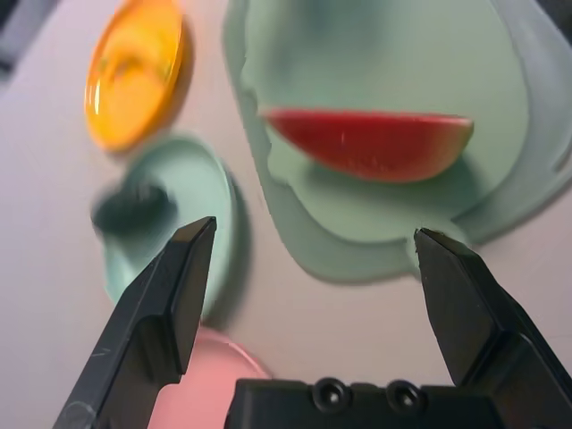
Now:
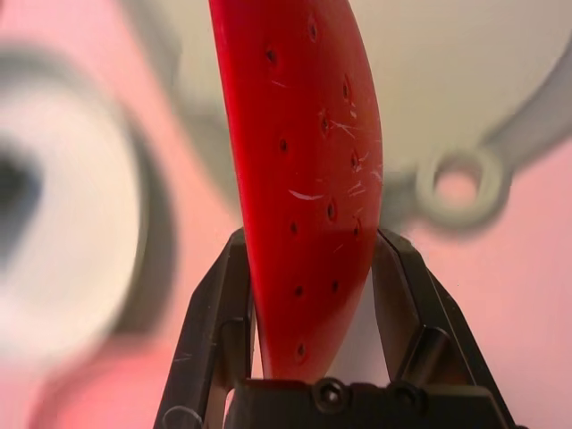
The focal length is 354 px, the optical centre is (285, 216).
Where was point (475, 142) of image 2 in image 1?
[458, 217]
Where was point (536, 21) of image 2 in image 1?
[509, 138]
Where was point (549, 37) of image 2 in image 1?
[518, 150]
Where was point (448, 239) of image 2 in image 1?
hidden
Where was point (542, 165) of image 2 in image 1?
[506, 241]
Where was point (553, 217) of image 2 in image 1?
[510, 281]
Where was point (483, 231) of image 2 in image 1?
hidden
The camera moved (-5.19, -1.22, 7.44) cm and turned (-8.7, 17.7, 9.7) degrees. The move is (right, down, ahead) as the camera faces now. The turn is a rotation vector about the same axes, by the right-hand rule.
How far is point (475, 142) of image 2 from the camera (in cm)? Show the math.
Same point in image 1: (458, 217)
Lens distortion: small
With the camera's turn undone = (458, 217) rotated by (8.7, -17.7, -9.7) degrees = (332, 147)
Shift in x = 332 - 475 = -143 px
Pixels from centre = 332 - 285 = 47 px
Depth = (focal length × move right - pixels from centre × move ahead) / shift = (354 × (-5.19) - 47 × 7.44) / (-143) = (-1837.26 - 349.68) / (-143) = -2186.94 / (-143) = 15.3 cm
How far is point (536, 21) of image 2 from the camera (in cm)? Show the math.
Same point in image 1: (509, 138)
Lens distortion: small
With the camera's turn undone = (509, 138) rotated by (8.7, -17.7, -9.7) degrees = (366, 67)
Shift in x = 366 - 536 = -170 px
Pixels from centre = 366 - 285 = 81 px
Depth = (focal length × move right - pixels from centre × move ahead) / shift = (354 × (-5.19) - 81 × 7.44) / (-170) = (-1837.26 - 602.64) / (-170) = -2439.9 / (-170) = 14.4 cm
